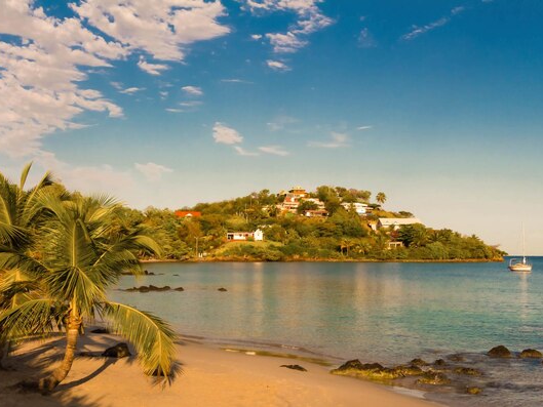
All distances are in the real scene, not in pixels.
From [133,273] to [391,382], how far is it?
11130mm

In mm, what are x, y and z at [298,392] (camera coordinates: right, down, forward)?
(824, 5809, 14667)

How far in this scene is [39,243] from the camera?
13184 mm

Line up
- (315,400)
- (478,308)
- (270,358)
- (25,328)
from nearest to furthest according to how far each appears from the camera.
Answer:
(25,328)
(315,400)
(270,358)
(478,308)

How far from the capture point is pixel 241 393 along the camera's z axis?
14266 millimetres

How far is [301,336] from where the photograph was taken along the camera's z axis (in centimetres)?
2919

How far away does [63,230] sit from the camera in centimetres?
1184

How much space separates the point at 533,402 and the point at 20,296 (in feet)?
54.7

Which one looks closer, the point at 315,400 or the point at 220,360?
the point at 315,400

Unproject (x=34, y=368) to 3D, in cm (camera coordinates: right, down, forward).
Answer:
(-713, 498, 1449)

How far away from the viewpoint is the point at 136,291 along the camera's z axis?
5743 cm

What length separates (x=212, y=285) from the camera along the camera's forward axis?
66.1 metres

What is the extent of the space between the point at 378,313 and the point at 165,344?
102 ft

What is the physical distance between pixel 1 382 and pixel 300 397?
26.7 feet

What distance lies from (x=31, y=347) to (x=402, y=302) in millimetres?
38417

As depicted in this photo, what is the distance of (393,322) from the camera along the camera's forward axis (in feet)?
116

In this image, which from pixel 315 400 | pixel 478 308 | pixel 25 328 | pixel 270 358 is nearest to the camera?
pixel 25 328

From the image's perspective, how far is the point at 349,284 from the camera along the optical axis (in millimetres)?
69696

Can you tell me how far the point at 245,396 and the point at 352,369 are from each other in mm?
6877

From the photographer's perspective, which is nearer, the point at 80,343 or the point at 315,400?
the point at 315,400

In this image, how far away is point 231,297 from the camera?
50668 mm

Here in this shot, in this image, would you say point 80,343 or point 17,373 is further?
point 80,343

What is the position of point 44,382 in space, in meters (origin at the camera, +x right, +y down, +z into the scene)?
(-5.75, 4.56, 12.20)
